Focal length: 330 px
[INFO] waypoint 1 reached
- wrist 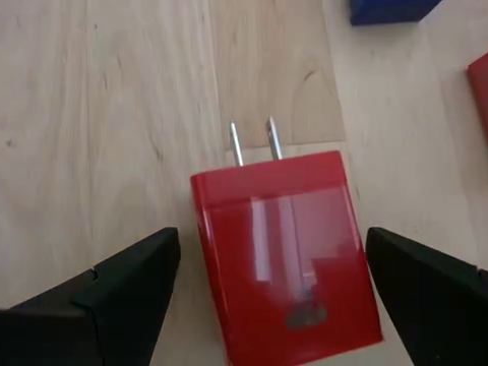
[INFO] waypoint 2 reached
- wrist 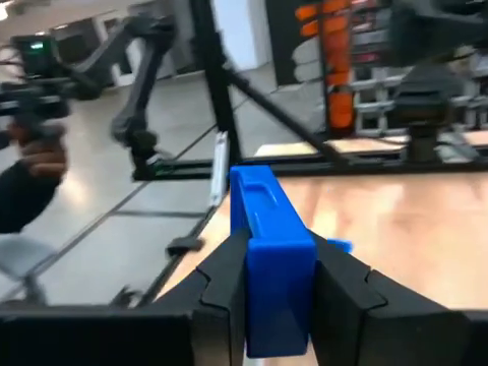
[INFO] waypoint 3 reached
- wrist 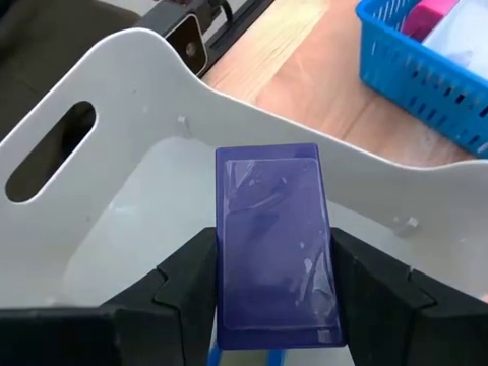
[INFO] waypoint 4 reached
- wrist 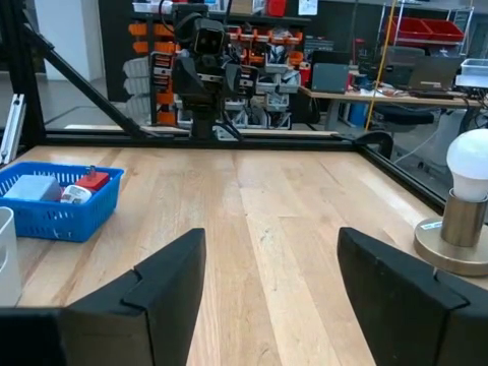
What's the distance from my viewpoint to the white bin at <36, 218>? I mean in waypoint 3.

It's about 15.5 cm away.

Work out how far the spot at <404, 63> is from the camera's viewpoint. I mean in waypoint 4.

The spot at <404, 63> sits about 278.7 cm away.

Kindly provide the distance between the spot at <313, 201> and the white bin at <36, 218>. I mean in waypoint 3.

It's about 13.4 cm.

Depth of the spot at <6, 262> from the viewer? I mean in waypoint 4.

Close to 27.3 cm.

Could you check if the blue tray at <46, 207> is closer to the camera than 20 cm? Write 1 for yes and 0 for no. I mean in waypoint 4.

0

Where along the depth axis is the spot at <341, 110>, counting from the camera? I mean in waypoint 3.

Somewhere near 22.5 cm.

